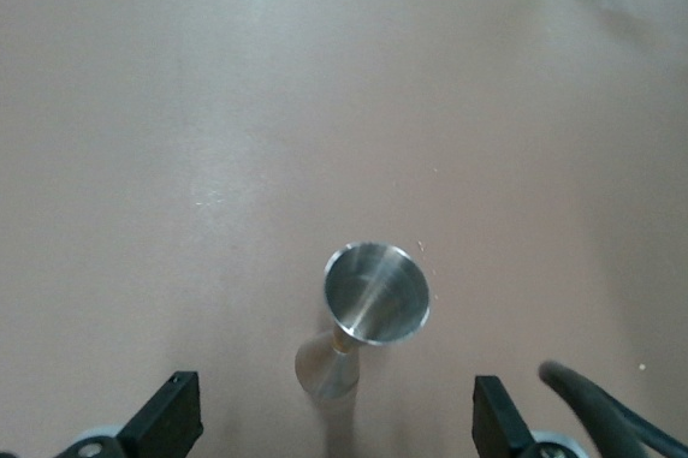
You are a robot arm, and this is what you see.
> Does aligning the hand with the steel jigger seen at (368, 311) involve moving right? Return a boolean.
true
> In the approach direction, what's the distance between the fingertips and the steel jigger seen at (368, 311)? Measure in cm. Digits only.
6.8
